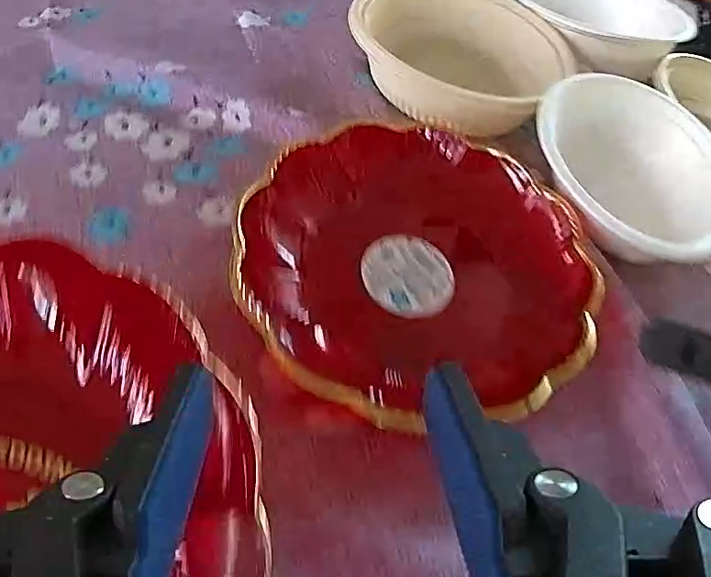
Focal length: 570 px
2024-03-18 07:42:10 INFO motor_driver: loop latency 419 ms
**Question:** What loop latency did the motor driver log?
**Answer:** 419 ms

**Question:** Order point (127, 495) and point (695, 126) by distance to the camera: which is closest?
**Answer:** point (127, 495)

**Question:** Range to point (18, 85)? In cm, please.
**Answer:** ~30.1 centimeters

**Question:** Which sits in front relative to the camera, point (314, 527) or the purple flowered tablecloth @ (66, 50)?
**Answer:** point (314, 527)

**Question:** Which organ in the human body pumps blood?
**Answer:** The heart

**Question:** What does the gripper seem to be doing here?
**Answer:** Handling or sorting dishes on a table

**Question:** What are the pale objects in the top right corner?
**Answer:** Empty bowls

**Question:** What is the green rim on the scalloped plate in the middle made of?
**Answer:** The rim is gold-coloured, not green.

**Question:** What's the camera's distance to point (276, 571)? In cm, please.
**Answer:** ~17.8 centimeters

